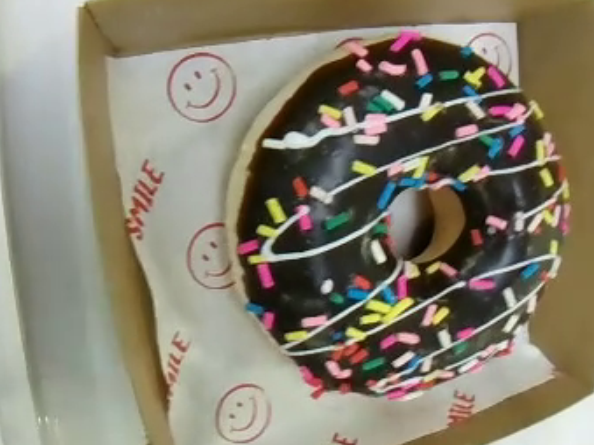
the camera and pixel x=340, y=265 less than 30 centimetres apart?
Yep
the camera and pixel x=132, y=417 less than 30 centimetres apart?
Yep
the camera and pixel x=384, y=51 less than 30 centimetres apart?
Yep
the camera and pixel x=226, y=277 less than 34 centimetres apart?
Yep
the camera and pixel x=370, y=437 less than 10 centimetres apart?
Nope
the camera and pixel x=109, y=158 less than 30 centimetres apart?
Yep
